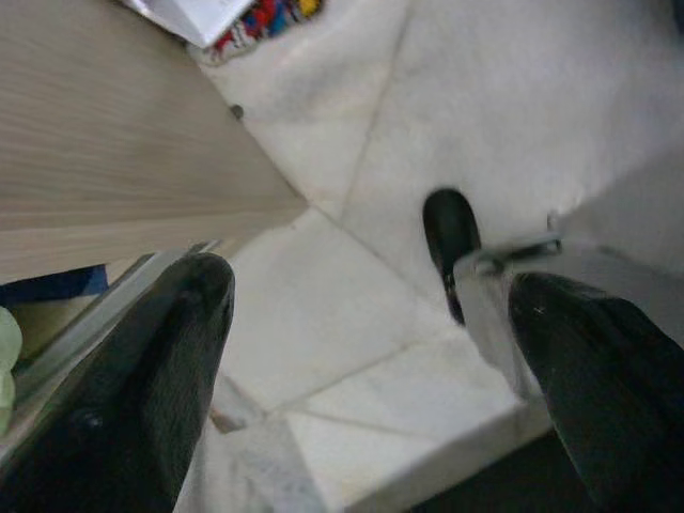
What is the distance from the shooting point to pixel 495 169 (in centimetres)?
59.7

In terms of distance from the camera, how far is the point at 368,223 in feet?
2.10

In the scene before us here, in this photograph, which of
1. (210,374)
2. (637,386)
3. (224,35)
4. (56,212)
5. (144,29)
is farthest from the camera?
(224,35)

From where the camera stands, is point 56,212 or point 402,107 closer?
point 56,212

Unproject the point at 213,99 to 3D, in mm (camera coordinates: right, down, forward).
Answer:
(-166, -193, 529)

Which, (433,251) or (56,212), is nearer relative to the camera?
(56,212)

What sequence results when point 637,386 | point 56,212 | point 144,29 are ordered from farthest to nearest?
point 144,29
point 56,212
point 637,386

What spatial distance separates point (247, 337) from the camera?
70.9 centimetres

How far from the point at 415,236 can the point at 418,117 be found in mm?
169

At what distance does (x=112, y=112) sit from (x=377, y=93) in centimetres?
38.8

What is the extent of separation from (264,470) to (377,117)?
1.985 ft

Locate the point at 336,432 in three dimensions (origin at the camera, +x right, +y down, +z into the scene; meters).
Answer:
(-0.018, 0.286, 0.695)

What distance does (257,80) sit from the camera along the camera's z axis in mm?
630

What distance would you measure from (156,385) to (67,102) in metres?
0.29

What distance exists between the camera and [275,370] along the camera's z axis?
70.8 centimetres

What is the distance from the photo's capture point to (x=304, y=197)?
644 millimetres

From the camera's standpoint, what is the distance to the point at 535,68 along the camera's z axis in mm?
569

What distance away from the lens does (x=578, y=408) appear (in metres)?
0.08

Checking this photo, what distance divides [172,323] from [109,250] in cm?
23.2

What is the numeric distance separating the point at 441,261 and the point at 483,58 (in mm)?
281

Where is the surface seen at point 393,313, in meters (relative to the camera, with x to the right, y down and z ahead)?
(0.070, 0.087, 0.652)

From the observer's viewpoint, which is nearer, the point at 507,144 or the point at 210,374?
the point at 210,374

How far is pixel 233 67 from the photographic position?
0.62 meters
